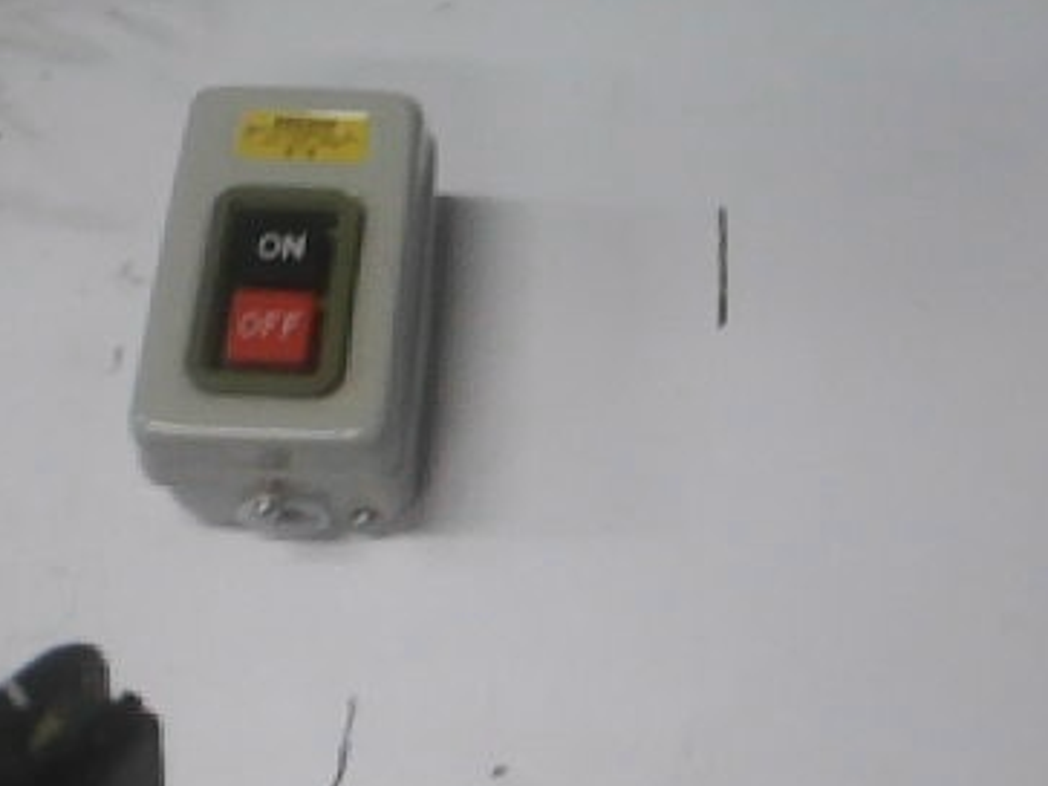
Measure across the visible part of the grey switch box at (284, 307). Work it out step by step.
Actual size ≈ 10.5 cm
Edge pixels: (274, 532), (295, 88)
Size in pixels = √((295 − 274)² + (532 − 88)²) = 444 px
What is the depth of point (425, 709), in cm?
32.0
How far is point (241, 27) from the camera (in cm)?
41.6
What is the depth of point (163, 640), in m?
0.33
